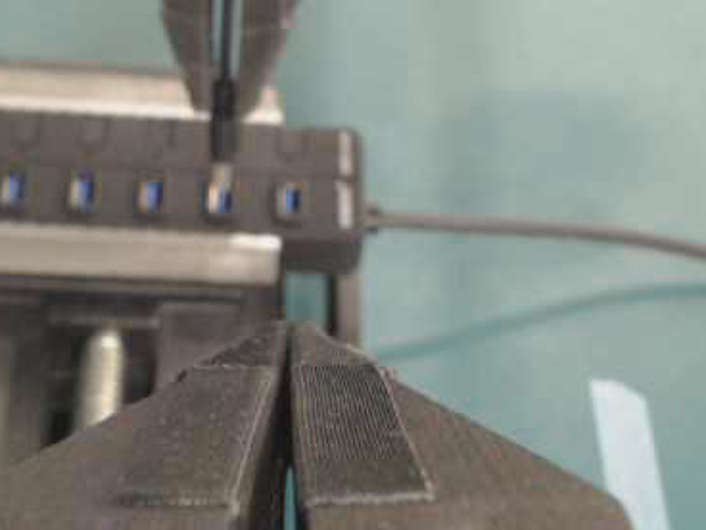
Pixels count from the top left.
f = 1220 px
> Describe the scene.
A dark USB hub with a row of blue ports is held between the metal jaws of a vise on a teal surface. Another gripper at the top holds a dark cable with its plug at one of the ports, while the near gripper's closed fingers fill the bottom of the view. A grey cable runs from the hub off to the right.
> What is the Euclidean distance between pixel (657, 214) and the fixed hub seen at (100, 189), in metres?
0.208 m.
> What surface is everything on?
Everything is on a plain, light teal surface.
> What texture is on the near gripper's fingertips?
Fine ridged lines
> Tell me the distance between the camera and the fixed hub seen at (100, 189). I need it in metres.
0.365 m.
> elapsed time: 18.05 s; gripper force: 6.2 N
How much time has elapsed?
18.05 s
